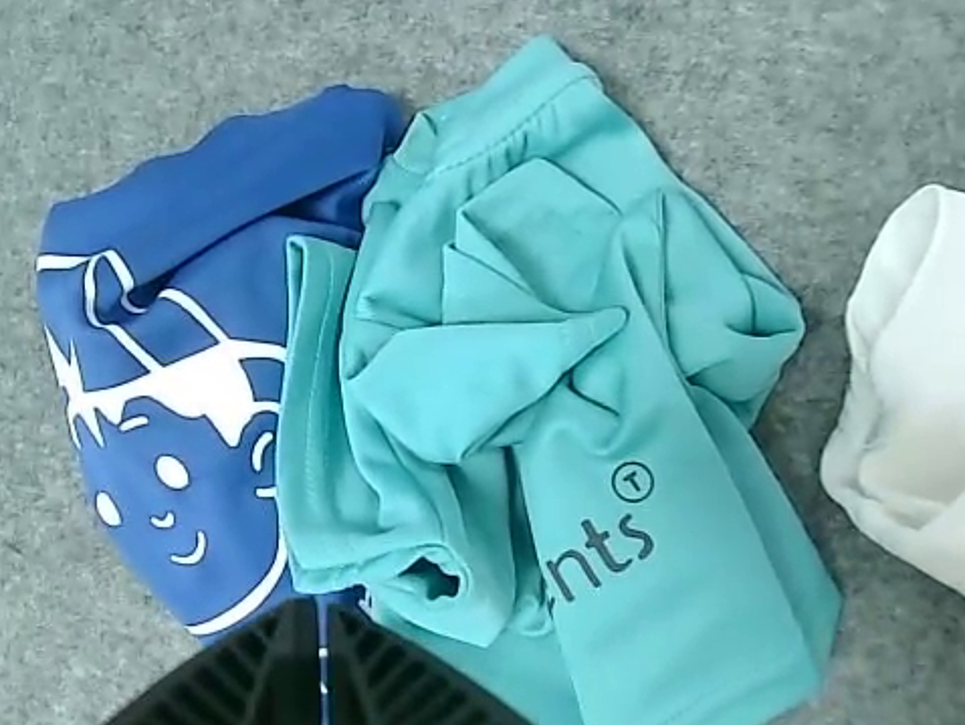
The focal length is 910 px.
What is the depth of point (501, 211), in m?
0.273
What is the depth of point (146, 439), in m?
0.268
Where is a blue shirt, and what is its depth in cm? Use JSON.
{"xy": [164, 425], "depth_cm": 26.5}
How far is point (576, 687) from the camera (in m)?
0.261
